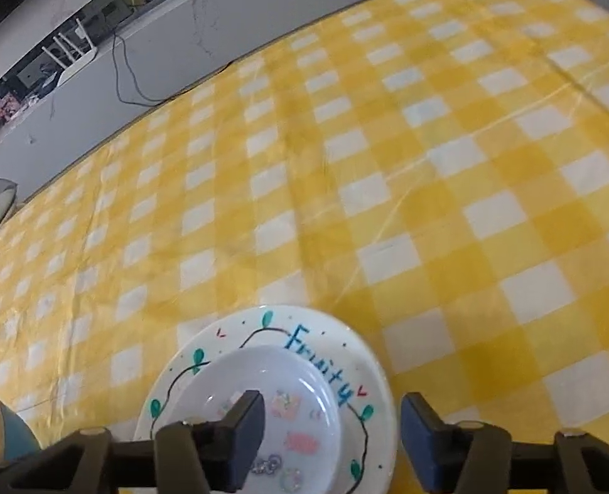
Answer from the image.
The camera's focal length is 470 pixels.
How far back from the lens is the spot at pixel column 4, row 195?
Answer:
145.6 centimeters
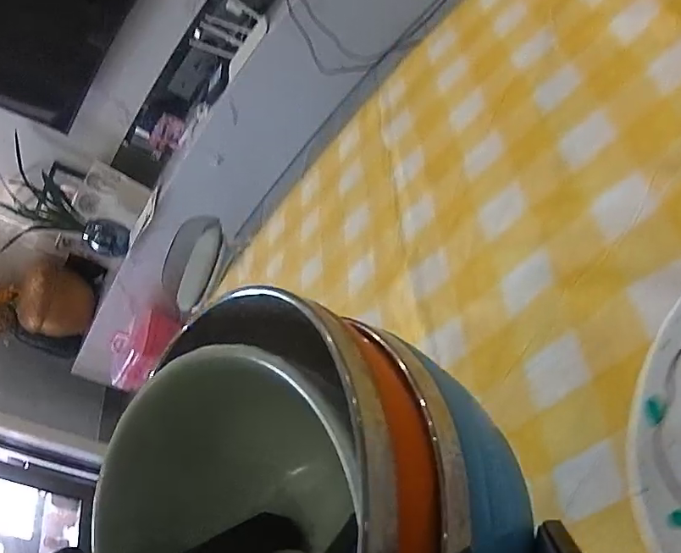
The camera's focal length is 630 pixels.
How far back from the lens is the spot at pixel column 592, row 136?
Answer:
31.0 centimeters
